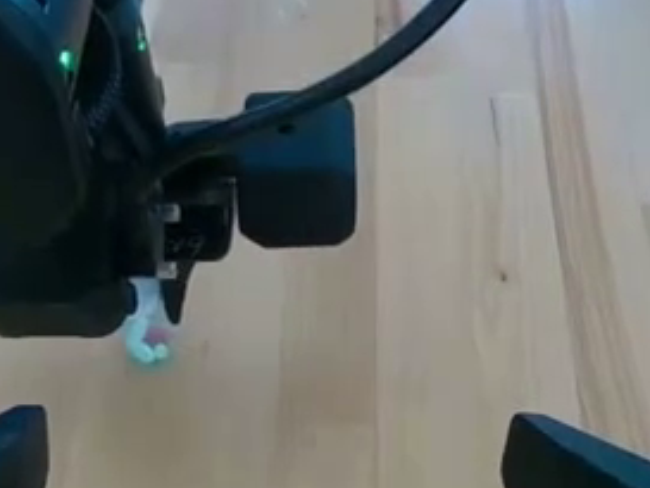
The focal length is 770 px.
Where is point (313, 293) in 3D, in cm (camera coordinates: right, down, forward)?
(-0.8, 2.6, 40.1)

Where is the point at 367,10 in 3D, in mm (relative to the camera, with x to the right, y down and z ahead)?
(25, -150, 524)

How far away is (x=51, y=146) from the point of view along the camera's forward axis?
153mm

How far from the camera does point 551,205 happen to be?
44.5 cm

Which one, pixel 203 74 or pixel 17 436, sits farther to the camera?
pixel 203 74

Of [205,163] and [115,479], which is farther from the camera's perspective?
[115,479]

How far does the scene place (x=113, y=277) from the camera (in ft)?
0.715

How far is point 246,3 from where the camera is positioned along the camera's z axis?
1.712 ft

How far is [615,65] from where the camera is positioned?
1.673 ft

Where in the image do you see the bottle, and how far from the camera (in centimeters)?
(151, 339), 37.2 centimeters

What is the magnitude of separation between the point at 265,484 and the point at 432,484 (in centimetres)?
7.5

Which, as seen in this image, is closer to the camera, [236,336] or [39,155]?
[39,155]

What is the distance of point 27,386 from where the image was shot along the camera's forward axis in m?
0.358

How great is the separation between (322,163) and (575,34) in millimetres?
324

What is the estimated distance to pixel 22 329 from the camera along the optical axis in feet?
0.741

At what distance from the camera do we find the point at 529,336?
0.397m

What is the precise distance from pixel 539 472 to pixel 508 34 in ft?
1.497

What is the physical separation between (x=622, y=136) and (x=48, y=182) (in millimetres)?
393
